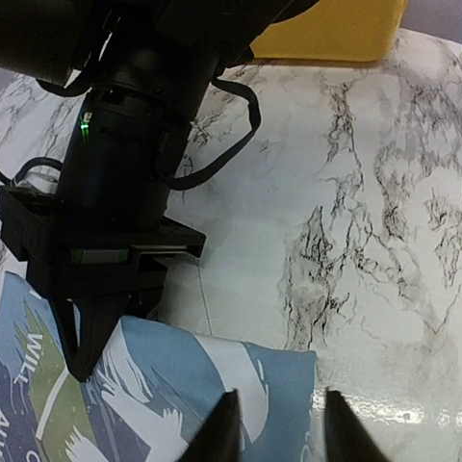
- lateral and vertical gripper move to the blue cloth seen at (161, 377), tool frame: Left 5.9 cm, down 3.4 cm
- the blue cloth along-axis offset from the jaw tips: 3.8 cm
